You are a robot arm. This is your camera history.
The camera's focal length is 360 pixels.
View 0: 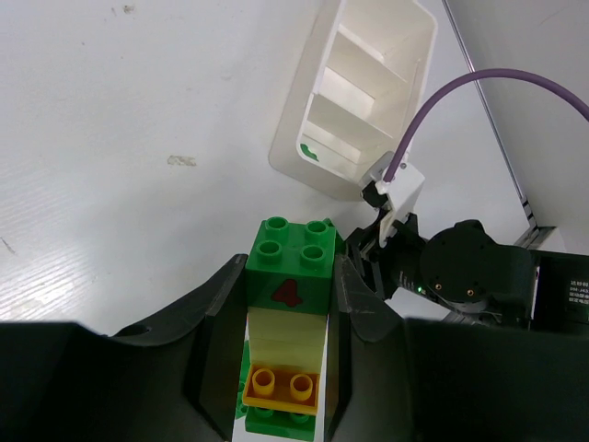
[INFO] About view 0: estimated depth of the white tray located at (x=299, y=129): 36.5 cm
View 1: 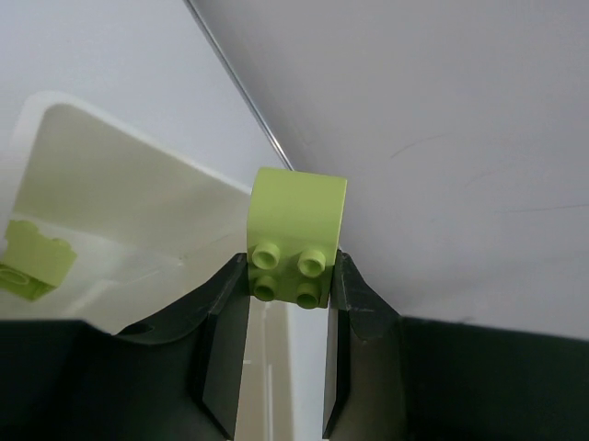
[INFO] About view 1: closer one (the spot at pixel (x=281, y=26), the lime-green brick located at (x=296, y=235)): the lime-green brick located at (x=296, y=235)
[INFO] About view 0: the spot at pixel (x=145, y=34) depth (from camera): 38.2 cm
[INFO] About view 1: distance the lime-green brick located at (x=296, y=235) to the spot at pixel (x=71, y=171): 11.2 cm
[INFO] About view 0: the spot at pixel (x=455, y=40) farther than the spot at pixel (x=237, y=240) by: 22.7 cm
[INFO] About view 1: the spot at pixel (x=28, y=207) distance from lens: 18.2 cm
